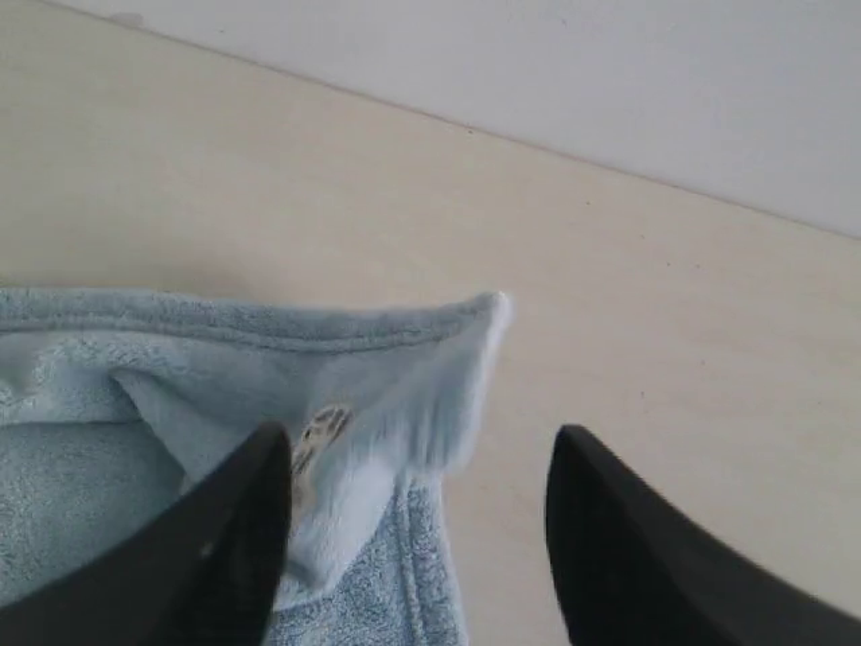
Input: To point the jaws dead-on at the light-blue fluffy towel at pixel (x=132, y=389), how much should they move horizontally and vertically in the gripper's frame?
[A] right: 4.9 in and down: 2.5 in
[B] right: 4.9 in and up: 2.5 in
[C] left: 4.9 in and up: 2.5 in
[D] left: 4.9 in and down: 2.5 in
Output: D
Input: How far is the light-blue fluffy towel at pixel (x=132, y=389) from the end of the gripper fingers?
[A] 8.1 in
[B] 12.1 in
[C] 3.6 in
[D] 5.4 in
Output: A
